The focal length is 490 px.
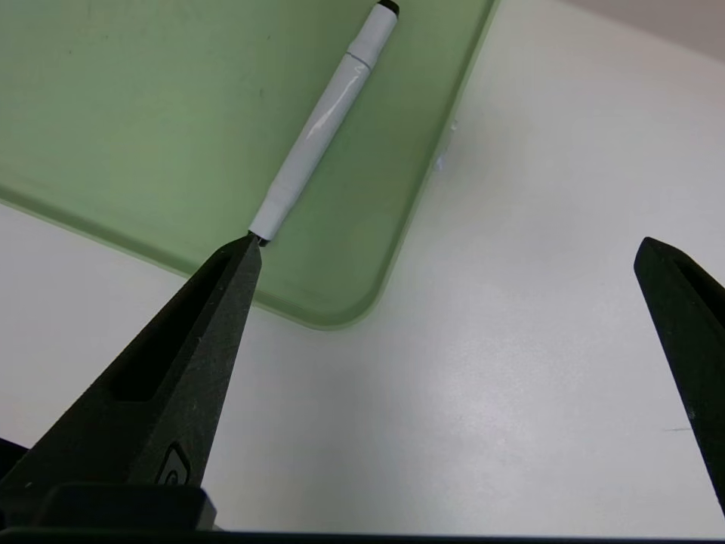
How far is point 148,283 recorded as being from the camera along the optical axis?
306 mm

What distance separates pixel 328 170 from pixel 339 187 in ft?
0.039

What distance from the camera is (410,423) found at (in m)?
0.293

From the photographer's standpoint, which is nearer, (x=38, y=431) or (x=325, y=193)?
(x=325, y=193)

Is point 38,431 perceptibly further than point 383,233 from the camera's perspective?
Yes

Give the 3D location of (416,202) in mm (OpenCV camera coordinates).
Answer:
(32, -40, 284)

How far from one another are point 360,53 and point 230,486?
0.266 meters

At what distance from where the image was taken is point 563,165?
277mm

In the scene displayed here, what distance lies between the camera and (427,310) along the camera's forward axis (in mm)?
289

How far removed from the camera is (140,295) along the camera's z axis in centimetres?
30.7

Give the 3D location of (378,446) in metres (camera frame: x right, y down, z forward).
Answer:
(0.010, 0.106, 0.296)

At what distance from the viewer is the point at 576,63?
0.274m

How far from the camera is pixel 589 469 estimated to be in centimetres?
28.3

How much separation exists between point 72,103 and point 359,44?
0.173 m

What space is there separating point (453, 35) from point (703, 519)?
12.79 inches

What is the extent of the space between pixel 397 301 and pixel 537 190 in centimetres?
10.5

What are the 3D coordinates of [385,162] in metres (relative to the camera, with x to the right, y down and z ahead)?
(0.014, -0.064, 0.285)

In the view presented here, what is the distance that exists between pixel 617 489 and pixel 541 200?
181 millimetres

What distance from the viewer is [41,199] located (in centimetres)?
30.8

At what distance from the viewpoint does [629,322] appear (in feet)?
0.909
